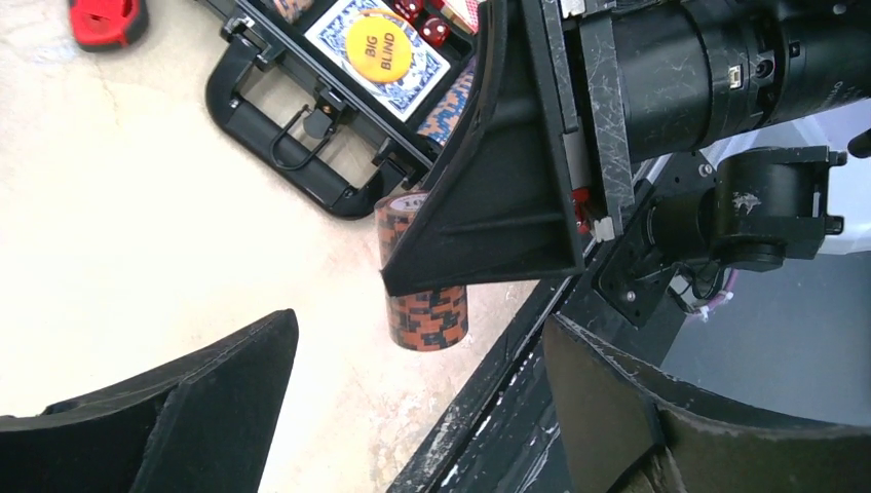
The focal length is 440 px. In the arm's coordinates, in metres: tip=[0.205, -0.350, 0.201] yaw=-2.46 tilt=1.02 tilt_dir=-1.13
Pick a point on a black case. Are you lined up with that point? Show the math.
Black case: pixel (267, 40)
Where the gripper would land, going straight down: (335, 314)
Gap right in the image ≈ -0.058 m
Gap up in the image ≈ 0.172 m
Image right, in the arm's axes = (cos(yaw), sin(yaw)) = (cos(-2.46), sin(-2.46)) = (-0.777, -0.630)
Image up, in the arm's axes = (-sin(yaw), cos(yaw)) = (0.630, -0.777)
Move = gap right × image right + gap up × image up = -0.058 × (-0.777, -0.630) + 0.172 × (0.630, -0.777) = (0.153, -0.097) m
New position = tip + move = (0.205, -0.350) + (0.153, -0.097) = (0.358, -0.447) m
Length of the move = √(0.153² + (-0.097)²) = 0.181 m
Lined up (within 0.02 m)? 0.181 ≥ 0.02, so no
